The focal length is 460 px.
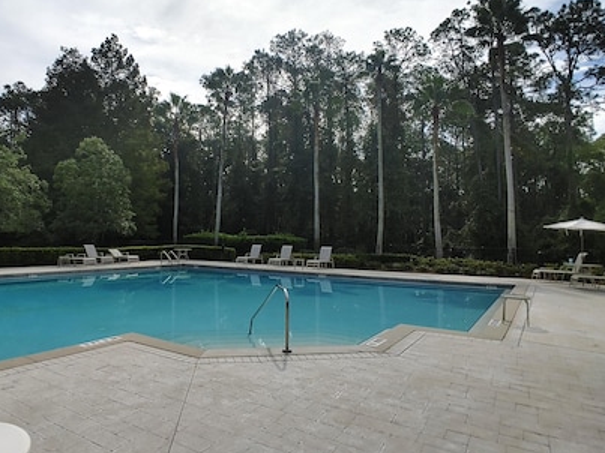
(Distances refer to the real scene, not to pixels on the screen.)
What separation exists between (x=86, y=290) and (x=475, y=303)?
977cm

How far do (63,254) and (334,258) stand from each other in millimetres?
9901

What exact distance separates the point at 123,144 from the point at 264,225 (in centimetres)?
908

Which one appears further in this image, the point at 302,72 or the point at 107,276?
the point at 302,72

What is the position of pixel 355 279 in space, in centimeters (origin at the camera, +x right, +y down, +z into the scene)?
(151, 155, 1462)

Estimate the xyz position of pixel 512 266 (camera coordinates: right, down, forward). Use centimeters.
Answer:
(644, 115, 1577)

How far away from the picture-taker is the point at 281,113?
26741mm

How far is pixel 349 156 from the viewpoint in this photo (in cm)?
2486

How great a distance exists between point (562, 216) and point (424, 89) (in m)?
6.98

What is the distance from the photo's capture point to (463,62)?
2388 cm

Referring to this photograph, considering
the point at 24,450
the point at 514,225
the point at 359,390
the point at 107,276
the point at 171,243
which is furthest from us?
the point at 171,243

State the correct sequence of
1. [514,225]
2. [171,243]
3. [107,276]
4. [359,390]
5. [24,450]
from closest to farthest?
[24,450]
[359,390]
[107,276]
[514,225]
[171,243]

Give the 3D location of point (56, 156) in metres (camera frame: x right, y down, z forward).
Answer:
(-13.66, -3.87, 23.75)

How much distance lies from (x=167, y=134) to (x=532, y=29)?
18.4 meters

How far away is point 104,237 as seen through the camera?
21.7 metres

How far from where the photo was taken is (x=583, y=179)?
19050 millimetres

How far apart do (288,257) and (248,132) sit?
42.9ft

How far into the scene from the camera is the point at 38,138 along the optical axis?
2462cm

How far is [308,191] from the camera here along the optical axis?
82.6 feet

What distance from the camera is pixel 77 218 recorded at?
19.4 m

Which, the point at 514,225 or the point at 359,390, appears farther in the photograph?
the point at 514,225

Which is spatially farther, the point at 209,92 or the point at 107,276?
the point at 209,92

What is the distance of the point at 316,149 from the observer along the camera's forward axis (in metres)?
21.9
